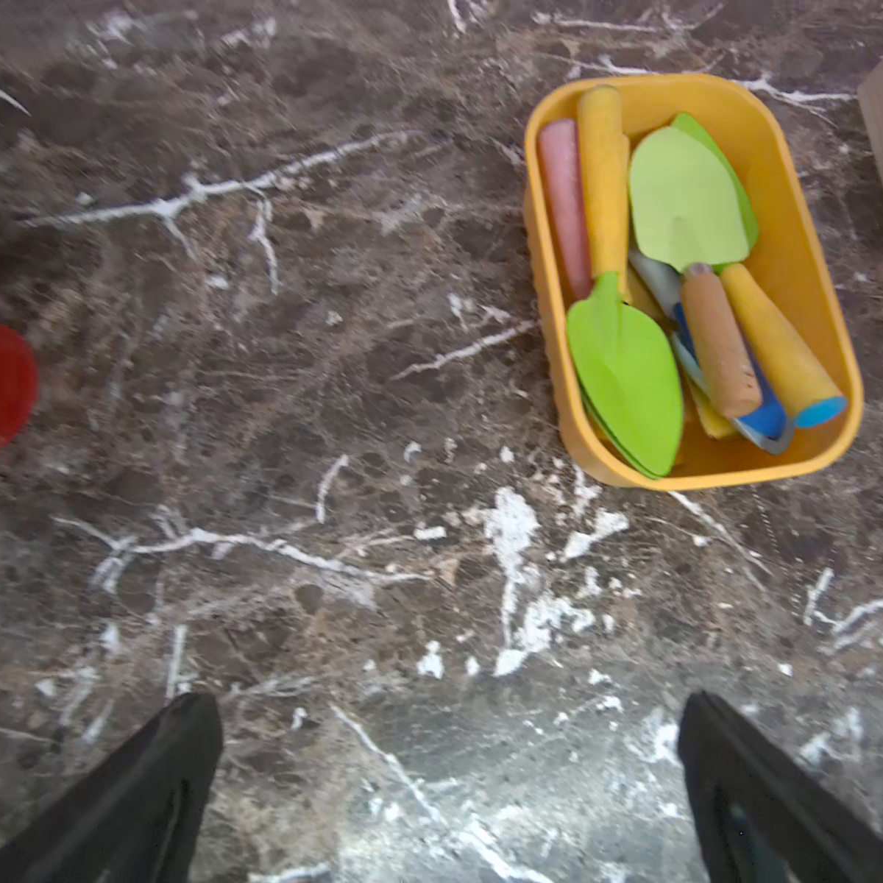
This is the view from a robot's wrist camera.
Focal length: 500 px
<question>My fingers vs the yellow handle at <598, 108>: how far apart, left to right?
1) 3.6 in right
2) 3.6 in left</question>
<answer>1) 3.6 in right</answer>
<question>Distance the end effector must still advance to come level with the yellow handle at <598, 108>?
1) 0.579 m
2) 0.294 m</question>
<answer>2) 0.294 m</answer>
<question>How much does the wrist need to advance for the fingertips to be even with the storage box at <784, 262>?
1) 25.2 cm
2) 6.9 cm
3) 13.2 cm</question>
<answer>1) 25.2 cm</answer>
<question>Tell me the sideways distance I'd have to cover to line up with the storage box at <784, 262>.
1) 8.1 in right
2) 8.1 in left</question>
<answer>1) 8.1 in right</answer>
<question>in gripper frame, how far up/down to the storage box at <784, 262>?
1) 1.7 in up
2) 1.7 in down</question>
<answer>1) 1.7 in up</answer>
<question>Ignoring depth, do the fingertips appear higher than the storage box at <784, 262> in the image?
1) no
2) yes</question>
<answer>1) no</answer>
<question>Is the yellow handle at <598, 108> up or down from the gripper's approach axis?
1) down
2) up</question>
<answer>2) up</answer>
